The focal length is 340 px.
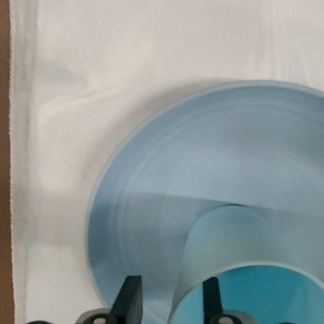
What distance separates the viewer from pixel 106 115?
20.4 centimetres

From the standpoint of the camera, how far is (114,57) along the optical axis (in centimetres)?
19.6

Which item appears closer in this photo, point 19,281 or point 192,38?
point 192,38

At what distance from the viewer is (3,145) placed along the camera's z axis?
0.211m

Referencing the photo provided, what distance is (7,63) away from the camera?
19.9cm

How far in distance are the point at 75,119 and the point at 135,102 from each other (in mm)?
37

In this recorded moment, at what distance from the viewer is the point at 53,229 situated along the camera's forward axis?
0.224 metres

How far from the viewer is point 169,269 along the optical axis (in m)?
0.223

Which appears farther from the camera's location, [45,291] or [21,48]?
[45,291]

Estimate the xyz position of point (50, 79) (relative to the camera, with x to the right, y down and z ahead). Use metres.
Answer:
(-0.063, -0.047, 0.200)

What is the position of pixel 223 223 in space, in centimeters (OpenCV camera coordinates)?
(3.4, 3.4, 18.1)

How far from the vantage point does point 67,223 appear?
22.2cm

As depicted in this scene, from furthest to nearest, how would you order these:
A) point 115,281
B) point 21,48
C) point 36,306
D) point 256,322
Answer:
point 36,306 → point 115,281 → point 21,48 → point 256,322

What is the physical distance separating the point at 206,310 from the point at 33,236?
14.2cm

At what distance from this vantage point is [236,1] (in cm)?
18.6

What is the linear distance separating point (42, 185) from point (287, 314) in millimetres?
162

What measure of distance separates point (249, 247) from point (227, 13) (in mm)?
127
